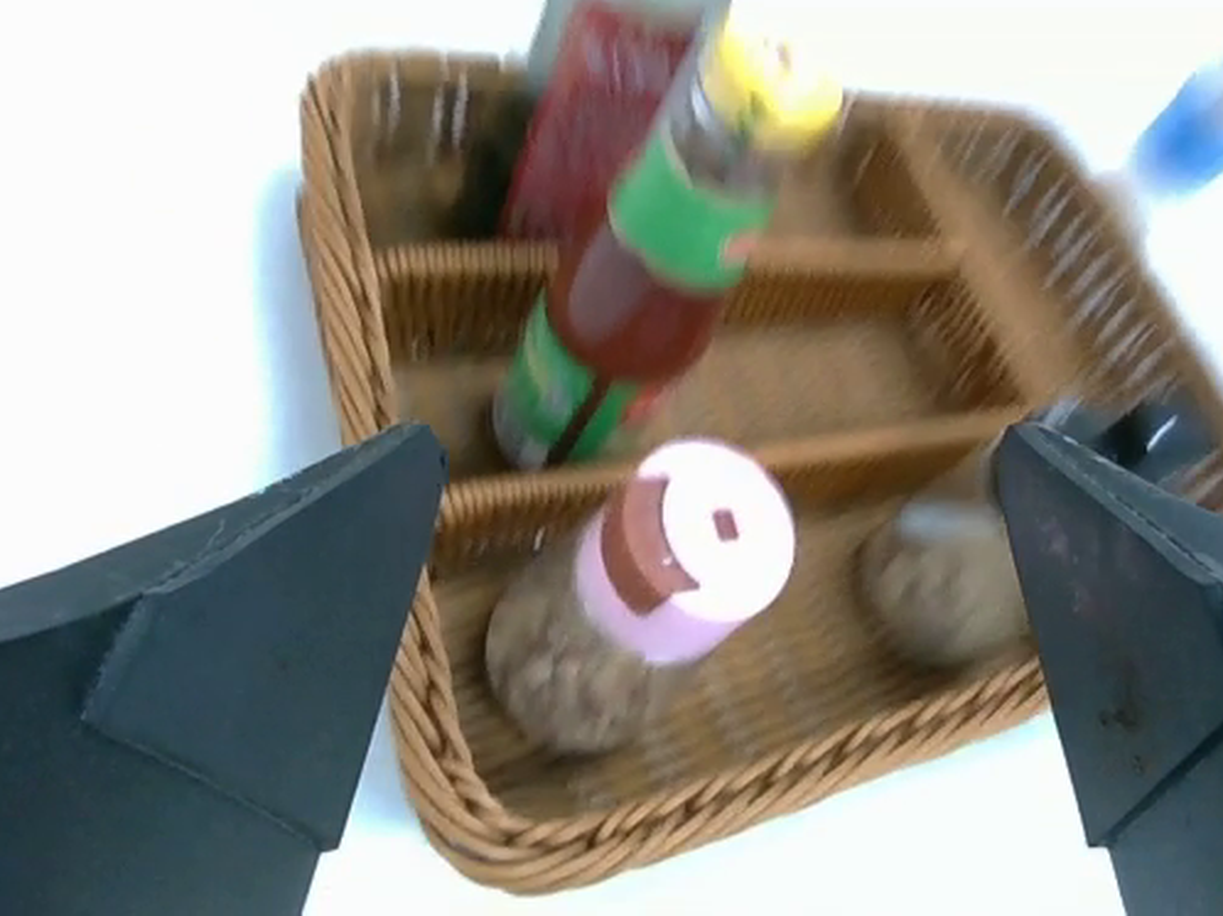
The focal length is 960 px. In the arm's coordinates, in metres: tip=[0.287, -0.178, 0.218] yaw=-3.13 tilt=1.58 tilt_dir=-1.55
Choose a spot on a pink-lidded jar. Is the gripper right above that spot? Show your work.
Pink-lidded jar: at (686, 561)
Spot straight below the gripper: (441, 779)
Gap right in the picture ≈ 0.028 m
Gap up in the picture ≈ 0.025 m
Picture right, in the arm's axes = (cos(yaw), sin(yaw)) = (cos(-3.13), sin(-3.13)) = (-1.000, -0.012)
Picture up, in the arm's axes = (-sin(yaw), cos(yaw)) = (0.012, -1.000)
Move = gap right × picture right + gap up × picture up = 0.028 × (-1.000, -0.012) + 0.025 × (0.012, -1.000) = (-0.028, -0.025) m
New position = tip + move = (0.287, -0.178) + (-0.028, -0.025) = (0.259, -0.203) m
Length of the move = √((-0.028)² + (-0.025)²) = 0.038 m
Lined up (within 0.02 m)? 0.038 ≥ 0.02, so no
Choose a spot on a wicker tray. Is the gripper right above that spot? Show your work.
Wicker tray: at (352, 315)
Spot straight below the gripper: (441, 779)
Gap right in the picture ≈ -0.064 m
Gap up in the picture ≈ 0.112 m
Picture right, in the arm's axes = (cos(yaw), sin(yaw)) = (cos(-3.13), sin(-3.13)) = (-1.000, -0.012)
Picture up, in the arm's axes = (-sin(yaw), cos(yaw)) = (0.012, -1.000)
Move = gap right × picture right + gap up × picture up = -0.064 × (-1.000, -0.012) + 0.112 × (0.012, -1.000) = (0.065, -0.111) m
New position = tip + move = (0.287, -0.178) + (0.065, -0.111) = (0.352, -0.289) m
Length of the move = √(0.065² + (-0.111)²) = 0.129 m
Lined up (within 0.02 m)? 0.129 ≥ 0.02, so no
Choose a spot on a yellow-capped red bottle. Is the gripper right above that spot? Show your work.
Yellow-capped red bottle: at (654, 266)
Spot straight below the gripper: (441, 779)
Gap right in the picture ≈ 0.007 m
Gap up in the picture ≈ 0.094 m
Picture right, in the arm's axes = (cos(yaw), sin(yaw)) = (cos(-3.13), sin(-3.13)) = (-1.000, -0.012)
Picture up, in the arm's axes = (-sin(yaw), cos(yaw)) = (0.012, -1.000)
Move = gap right × picture right + gap up × picture up = 0.007 × (-1.000, -0.012) + 0.094 × (0.012, -1.000) = (-0.006, -0.094) m
New position = tip + move = (0.287, -0.178) + (-0.006, -0.094) = (0.281, -0.272) m
Length of the move = √((-0.006)² + (-0.094)²) = 0.094 m
Lined up (within 0.02 m)? 0.094 ≥ 0.02, so no
